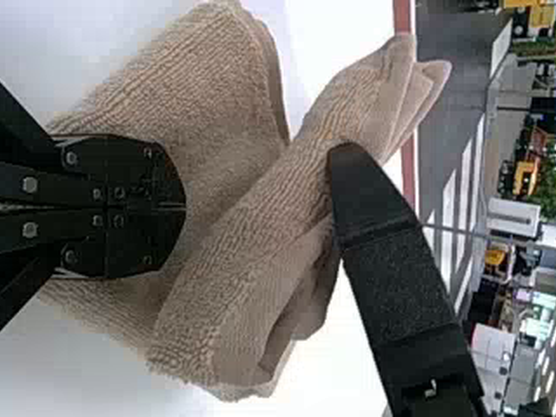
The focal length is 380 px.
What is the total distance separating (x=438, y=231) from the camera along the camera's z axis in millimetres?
4512

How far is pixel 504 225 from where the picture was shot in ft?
22.762

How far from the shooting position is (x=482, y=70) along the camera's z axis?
5.188 meters

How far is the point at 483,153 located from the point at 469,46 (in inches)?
96.27

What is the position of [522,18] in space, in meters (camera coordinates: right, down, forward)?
(4.816, -3.764, 6.946)

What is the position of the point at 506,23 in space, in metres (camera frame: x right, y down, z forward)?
(4.064, -3.300, 6.290)

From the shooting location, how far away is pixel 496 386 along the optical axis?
24.027 ft

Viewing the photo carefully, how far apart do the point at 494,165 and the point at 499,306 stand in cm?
349.9

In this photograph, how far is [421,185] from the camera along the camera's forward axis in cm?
361.0

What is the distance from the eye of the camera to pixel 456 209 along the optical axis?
16.707 ft

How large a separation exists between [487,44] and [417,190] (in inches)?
127.83

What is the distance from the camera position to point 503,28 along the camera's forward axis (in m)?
6.164

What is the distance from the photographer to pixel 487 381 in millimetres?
7374

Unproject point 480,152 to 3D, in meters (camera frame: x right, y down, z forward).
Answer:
(3.375, -0.942, 5.974)

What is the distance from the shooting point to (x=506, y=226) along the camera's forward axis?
6934 mm
